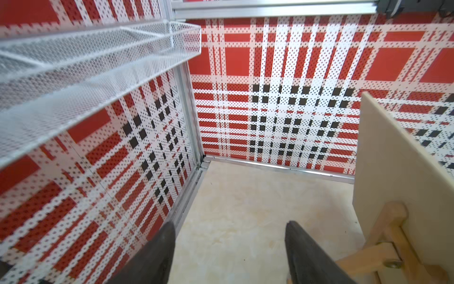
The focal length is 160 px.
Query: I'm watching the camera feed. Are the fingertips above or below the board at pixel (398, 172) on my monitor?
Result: Below
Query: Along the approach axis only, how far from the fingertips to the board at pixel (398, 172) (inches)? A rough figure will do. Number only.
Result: 4
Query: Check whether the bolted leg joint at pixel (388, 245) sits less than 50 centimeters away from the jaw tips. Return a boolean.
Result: True
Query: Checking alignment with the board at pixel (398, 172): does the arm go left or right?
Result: right
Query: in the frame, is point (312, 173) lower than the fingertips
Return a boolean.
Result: False
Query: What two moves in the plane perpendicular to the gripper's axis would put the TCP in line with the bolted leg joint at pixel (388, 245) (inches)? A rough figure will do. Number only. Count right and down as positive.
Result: 8, 5
